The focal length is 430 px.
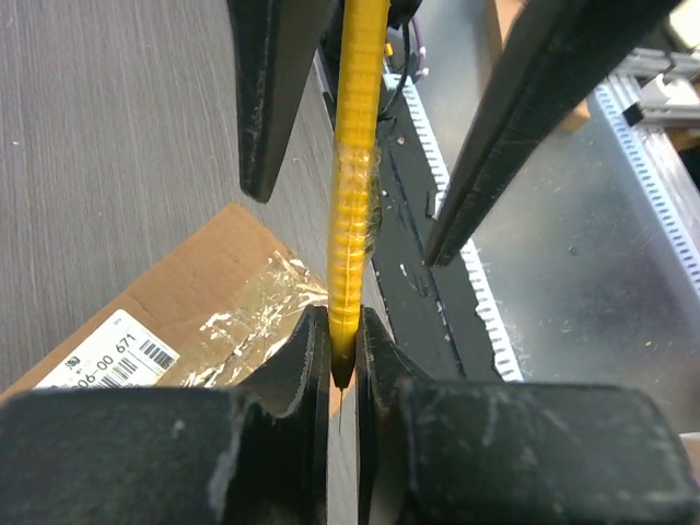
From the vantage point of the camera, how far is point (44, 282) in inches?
12.80

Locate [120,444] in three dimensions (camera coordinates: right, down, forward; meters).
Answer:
(-0.017, 0.013, 0.031)

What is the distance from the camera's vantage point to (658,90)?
2.291ft

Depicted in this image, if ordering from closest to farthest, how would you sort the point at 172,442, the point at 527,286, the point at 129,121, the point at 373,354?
the point at 172,442
the point at 373,354
the point at 129,121
the point at 527,286

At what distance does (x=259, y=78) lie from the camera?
9.0 cm

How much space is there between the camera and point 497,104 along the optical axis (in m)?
0.086

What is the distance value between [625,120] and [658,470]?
31.50 inches

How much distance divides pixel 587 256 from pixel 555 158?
0.146 metres

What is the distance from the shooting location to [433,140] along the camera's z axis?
0.519 m

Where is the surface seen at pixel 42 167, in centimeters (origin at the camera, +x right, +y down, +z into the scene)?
(-25.9, -8.1, 35.6)

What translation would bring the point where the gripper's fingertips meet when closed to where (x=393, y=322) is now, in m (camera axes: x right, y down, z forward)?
(0.044, 0.036, 0.261)

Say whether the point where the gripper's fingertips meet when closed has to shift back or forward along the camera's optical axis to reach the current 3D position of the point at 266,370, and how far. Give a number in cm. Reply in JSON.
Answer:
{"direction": "back", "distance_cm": 6.0}

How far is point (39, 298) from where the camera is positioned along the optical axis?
32.0 centimetres

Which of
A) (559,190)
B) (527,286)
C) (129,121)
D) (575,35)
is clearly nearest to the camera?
(575,35)

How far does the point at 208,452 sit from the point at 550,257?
1.767ft

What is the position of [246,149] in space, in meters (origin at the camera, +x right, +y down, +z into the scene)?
(-0.025, -0.027, 0.102)

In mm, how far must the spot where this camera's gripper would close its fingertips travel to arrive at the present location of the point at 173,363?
148

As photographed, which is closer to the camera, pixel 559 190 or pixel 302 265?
pixel 302 265

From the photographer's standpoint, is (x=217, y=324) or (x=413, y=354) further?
(x=413, y=354)

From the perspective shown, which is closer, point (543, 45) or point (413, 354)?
point (543, 45)

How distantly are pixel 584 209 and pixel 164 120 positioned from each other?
0.513 meters

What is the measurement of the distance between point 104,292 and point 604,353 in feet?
1.661

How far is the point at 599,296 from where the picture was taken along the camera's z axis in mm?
509

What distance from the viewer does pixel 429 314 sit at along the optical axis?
426 mm

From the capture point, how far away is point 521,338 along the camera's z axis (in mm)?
452

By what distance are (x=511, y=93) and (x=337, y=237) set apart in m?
0.049

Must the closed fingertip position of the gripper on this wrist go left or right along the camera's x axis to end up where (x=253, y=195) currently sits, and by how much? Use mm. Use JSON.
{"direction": "left", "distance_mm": 22}
